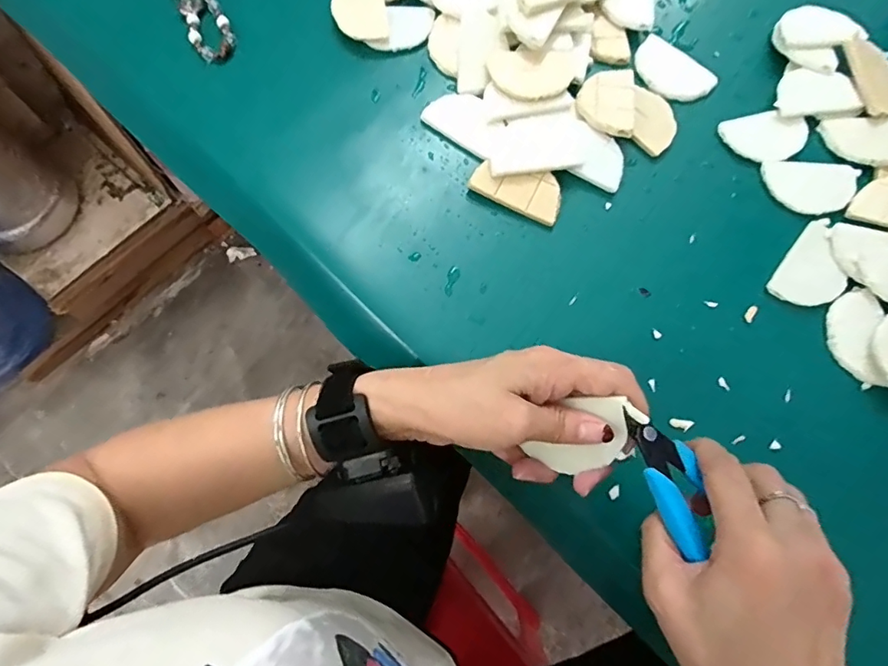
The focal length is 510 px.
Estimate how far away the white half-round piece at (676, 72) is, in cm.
42.1
